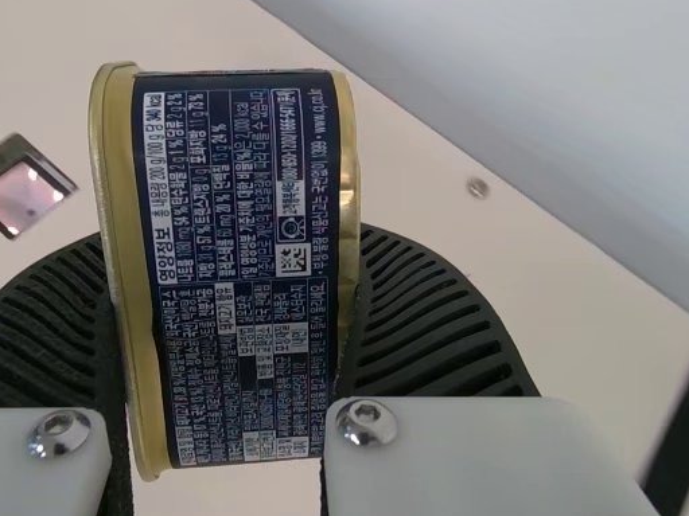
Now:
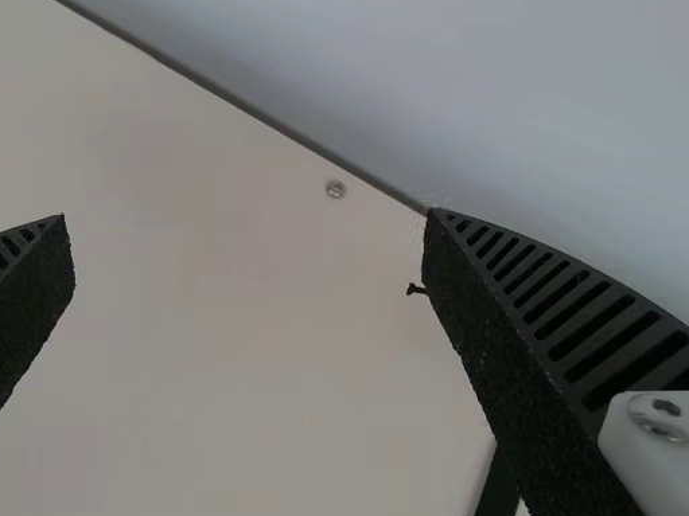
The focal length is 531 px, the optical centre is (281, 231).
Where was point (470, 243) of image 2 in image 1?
on the gripper
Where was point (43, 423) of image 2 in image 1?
hidden
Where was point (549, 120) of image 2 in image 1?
out of view
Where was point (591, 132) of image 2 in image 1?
out of view
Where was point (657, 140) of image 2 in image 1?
out of view
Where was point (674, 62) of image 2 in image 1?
out of view
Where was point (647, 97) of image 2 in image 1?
out of view
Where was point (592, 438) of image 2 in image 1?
on the gripper
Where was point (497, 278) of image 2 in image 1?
on the gripper
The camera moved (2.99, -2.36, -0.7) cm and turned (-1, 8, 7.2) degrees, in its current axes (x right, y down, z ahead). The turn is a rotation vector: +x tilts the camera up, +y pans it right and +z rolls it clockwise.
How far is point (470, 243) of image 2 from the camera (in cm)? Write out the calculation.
Same point in image 1: it moves with the camera, so can't triangulate
Estimated depth ≈ 10.5 cm
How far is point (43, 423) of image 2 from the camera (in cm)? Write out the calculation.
Same point in image 1: hidden, so can't triangulate
Estimated depth ≈ 29.0 cm
